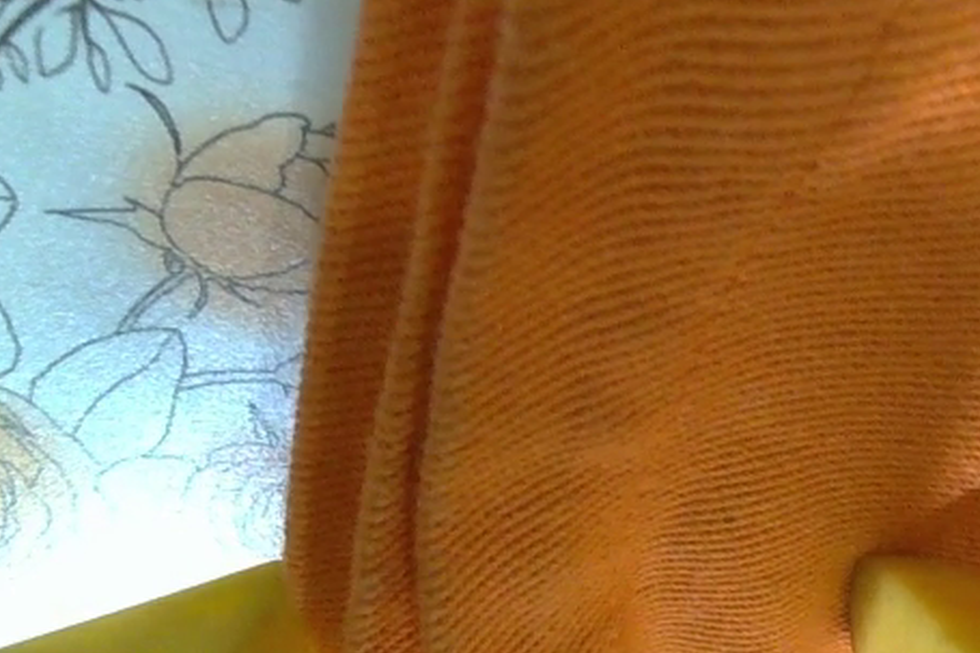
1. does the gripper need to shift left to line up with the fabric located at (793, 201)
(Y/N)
N
